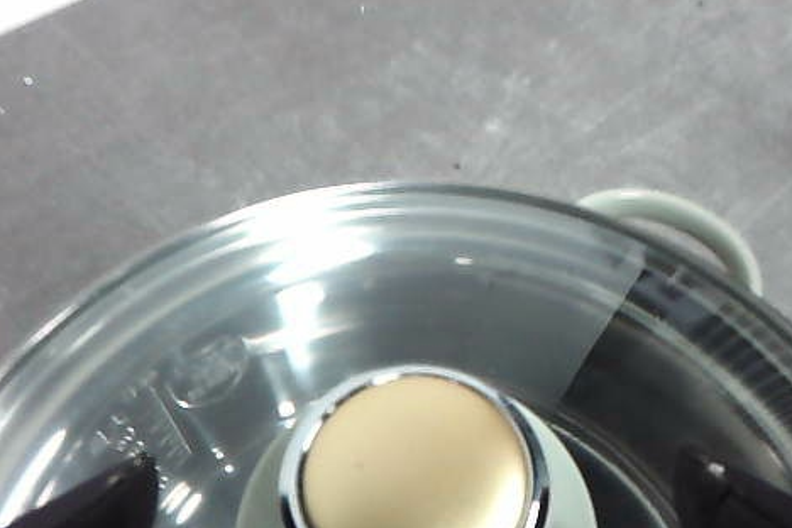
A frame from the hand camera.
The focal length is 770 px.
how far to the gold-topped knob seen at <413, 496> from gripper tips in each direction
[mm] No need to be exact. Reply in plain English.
0 millimetres left, 2 millimetres down and 4 millimetres back to reach the gold-topped knob seen at <413, 496>.
